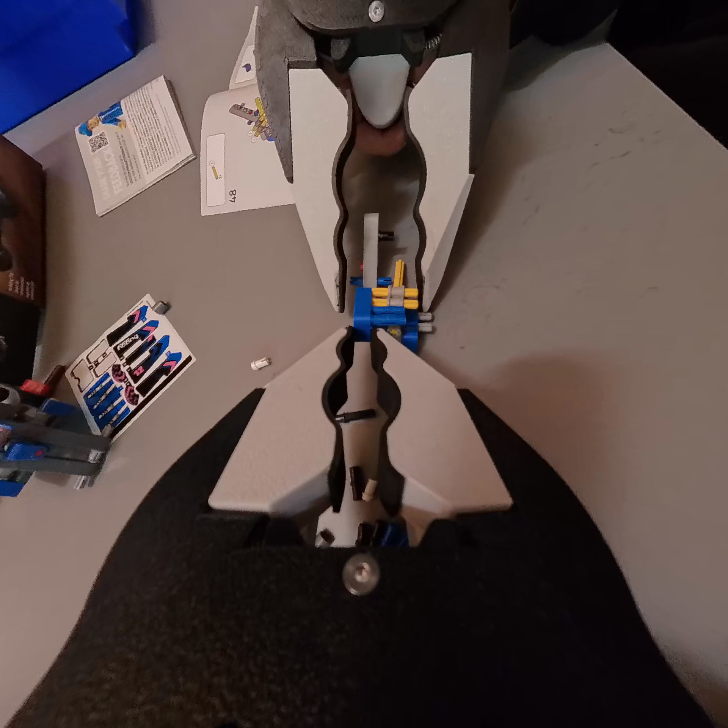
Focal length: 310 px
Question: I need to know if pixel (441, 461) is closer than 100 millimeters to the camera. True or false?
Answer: True

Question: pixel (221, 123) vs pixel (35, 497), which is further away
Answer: Pixel (221, 123)

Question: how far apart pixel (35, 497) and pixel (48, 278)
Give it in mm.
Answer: Approx. 185 millimeters

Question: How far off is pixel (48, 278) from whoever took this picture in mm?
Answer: Approx. 266 millimeters

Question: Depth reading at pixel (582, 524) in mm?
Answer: Approx. 61 millimeters

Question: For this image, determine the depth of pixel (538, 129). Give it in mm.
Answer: Approx. 190 millimeters

